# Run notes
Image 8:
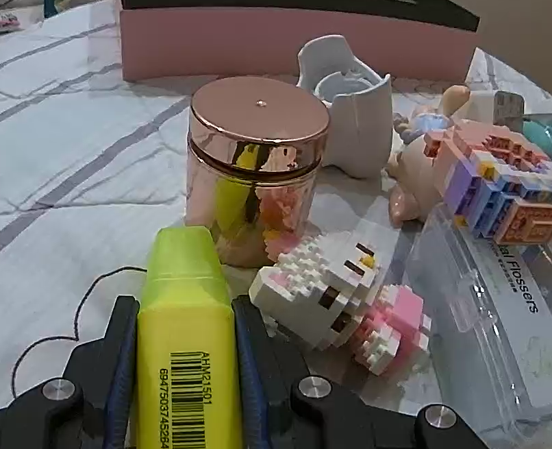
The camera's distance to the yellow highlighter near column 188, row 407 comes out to 0.09 m.
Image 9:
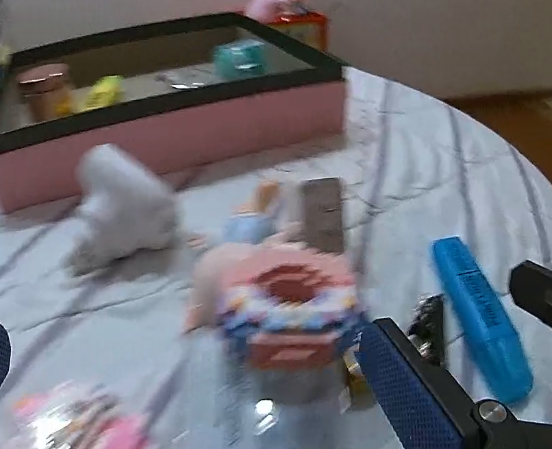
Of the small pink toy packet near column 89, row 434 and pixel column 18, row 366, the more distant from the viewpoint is pixel column 18, row 366.
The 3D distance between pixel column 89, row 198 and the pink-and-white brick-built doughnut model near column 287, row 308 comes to 0.13 m.
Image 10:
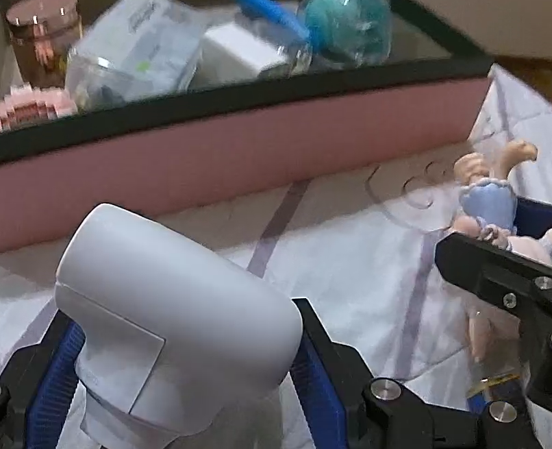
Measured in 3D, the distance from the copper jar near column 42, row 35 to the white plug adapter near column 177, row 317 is 0.19 m.
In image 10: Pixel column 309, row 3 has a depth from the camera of 0.25 m.
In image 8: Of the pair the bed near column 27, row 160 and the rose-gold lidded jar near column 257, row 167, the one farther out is the bed.
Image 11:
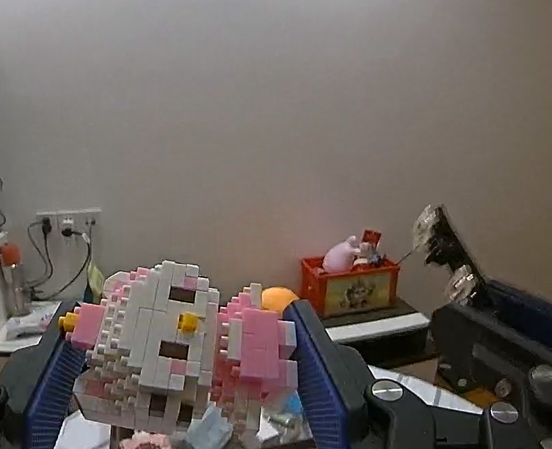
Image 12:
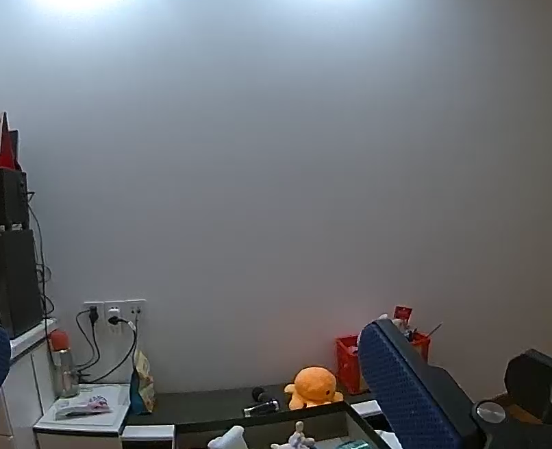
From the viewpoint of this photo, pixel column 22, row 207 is 1.32 m away.
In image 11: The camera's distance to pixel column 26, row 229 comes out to 1.33 m.
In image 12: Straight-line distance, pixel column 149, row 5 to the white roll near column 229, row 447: 1.64 m.
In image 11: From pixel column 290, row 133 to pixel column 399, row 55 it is 0.58 m.
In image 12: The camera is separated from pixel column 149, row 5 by 1.53 m.
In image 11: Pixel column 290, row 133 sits 1.52 m from the camera.
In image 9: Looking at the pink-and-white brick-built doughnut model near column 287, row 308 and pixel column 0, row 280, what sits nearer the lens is the pink-and-white brick-built doughnut model near column 287, row 308.
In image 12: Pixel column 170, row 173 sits 1.54 m from the camera.
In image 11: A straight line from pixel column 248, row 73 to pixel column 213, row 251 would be 0.66 m long.
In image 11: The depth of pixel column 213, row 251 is 1.52 m.
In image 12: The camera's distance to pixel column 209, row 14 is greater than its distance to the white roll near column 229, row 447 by 1.03 m.
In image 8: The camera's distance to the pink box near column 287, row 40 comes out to 0.25 m.
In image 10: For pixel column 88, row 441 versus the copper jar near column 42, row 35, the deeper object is the copper jar near column 42, row 35.
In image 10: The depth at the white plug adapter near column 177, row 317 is 0.08 m.
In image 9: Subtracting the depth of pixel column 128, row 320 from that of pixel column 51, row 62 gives 0.20 m.
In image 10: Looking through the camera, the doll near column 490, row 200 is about 0.16 m away.
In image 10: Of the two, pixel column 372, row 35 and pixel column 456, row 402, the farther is pixel column 372, row 35.
